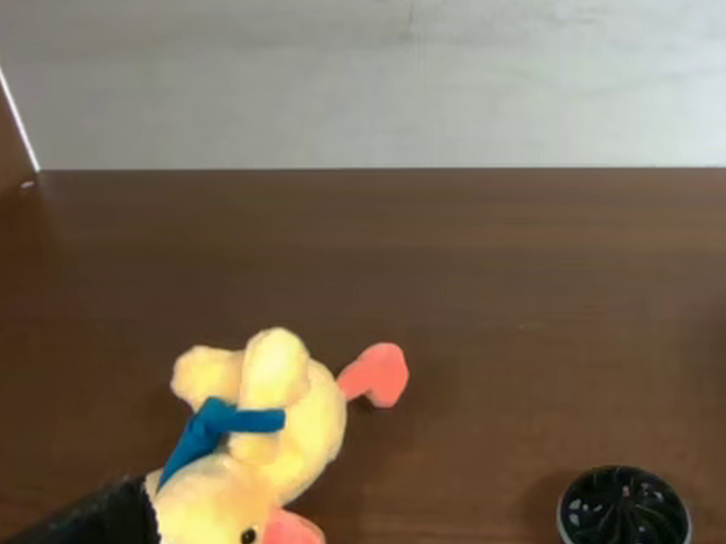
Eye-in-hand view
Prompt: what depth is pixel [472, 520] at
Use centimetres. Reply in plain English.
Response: Pixel [472, 520] is at a depth of 29.2 centimetres.

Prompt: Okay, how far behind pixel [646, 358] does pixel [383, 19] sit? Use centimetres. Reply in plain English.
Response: Depth-wise, pixel [383, 19] exceeds pixel [646, 358] by 22.0 centimetres.

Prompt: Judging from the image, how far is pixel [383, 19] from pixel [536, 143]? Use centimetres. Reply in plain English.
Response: Pixel [383, 19] and pixel [536, 143] sit about 17.2 centimetres from each other.

